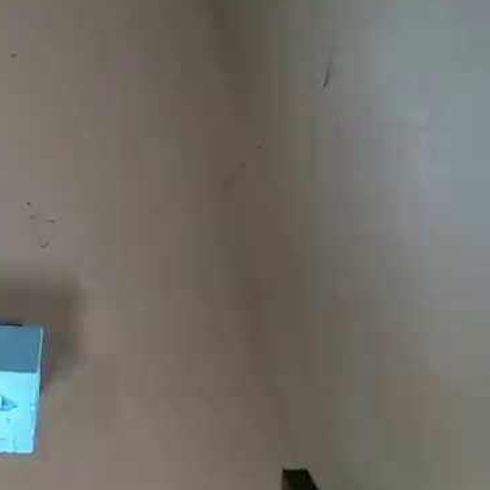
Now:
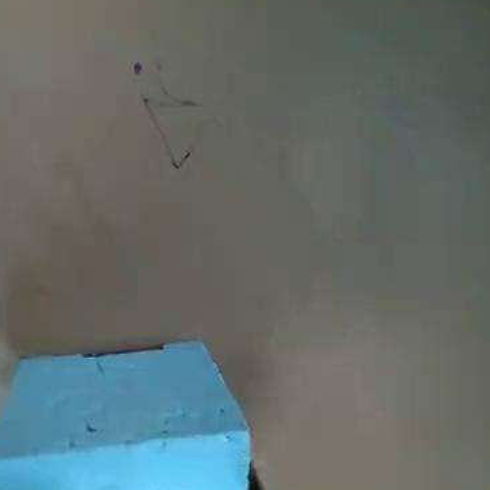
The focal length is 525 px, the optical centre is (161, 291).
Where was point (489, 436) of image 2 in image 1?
[189, 394]
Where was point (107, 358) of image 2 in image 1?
out of view
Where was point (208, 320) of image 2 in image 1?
[50, 317]
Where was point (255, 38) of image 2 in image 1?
[87, 198]
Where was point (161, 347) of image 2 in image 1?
[20, 326]
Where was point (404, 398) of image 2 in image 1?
[145, 369]
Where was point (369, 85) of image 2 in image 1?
[140, 226]
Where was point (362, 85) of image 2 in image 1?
[136, 225]
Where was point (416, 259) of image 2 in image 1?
[157, 306]
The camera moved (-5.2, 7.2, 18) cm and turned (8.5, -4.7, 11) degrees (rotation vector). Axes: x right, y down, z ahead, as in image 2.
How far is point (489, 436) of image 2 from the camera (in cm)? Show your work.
Match in image 1: (189, 394)
Lens distortion: small
Corrected for the turn = (189, 394) rotated by (-8.5, 4.7, -11) degrees = (262, 467)
Parallax in x = 262 - 489 = -227 px
Pixels from centre = 262 - 161 = 101 px
Depth = (focal length × move right - pixels from centre × move ahead) / parallax = (525 × (-5.2) - 101 × 18) / (-227) = (-2730 - 1818) / (-227) = -4548 / (-227) = 20.0 cm
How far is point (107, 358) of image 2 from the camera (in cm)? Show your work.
Match in image 1: out of view, so can't triangulate
Depth by eye ≈ 16.2 cm
